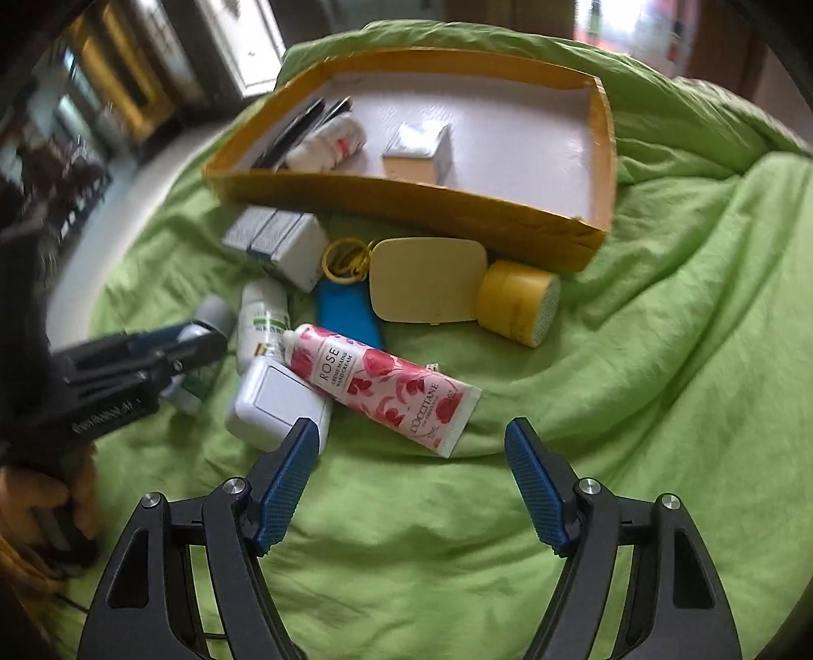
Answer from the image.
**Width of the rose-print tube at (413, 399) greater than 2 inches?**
no

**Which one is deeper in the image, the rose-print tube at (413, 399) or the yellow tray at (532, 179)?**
the yellow tray

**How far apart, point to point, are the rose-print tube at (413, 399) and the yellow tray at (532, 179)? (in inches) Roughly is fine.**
7 inches

